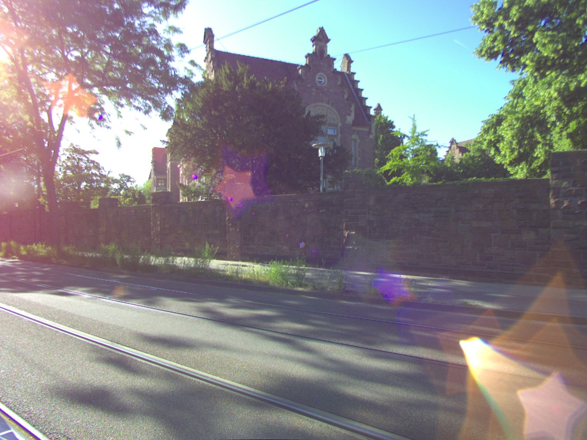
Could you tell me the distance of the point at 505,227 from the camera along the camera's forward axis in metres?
8.68

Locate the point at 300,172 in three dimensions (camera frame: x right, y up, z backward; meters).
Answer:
(0.32, 2.39, -19.21)

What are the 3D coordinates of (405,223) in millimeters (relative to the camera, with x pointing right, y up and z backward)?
(2952, -77, -9931)

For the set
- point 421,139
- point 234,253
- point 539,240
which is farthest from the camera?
point 421,139

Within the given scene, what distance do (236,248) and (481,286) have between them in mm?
7814

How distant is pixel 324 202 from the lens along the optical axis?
1125 centimetres

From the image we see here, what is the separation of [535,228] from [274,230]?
7.07m

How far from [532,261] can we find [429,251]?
211 centimetres

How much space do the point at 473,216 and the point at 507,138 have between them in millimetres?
10358

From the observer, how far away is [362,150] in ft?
125

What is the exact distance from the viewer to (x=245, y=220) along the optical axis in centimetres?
1307

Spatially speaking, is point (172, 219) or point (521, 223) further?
point (172, 219)

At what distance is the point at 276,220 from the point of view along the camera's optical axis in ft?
40.4

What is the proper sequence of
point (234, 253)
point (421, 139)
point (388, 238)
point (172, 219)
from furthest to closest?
1. point (421, 139)
2. point (172, 219)
3. point (234, 253)
4. point (388, 238)

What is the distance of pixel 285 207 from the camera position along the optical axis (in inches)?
476

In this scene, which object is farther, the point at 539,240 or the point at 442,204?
the point at 442,204

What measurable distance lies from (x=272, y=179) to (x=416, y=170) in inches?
1191

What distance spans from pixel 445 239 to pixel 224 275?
5.66m

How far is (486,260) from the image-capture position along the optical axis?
8898 millimetres

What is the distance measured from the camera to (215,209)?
549 inches

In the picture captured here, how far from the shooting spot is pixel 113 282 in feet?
32.2

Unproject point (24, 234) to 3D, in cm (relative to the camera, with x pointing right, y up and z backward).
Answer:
(-1940, -102, -2503)
